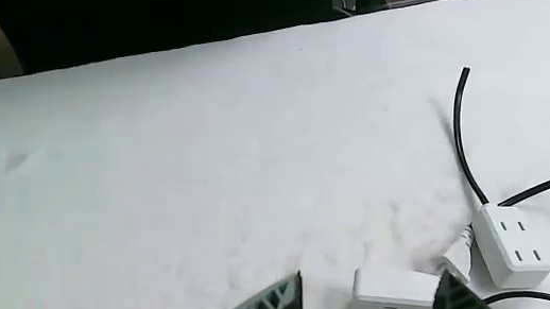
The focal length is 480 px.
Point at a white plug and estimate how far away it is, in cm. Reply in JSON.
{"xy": [510, 243], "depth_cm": 28.4}
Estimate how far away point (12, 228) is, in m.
0.369
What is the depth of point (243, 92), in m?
0.445
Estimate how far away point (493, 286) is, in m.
0.277
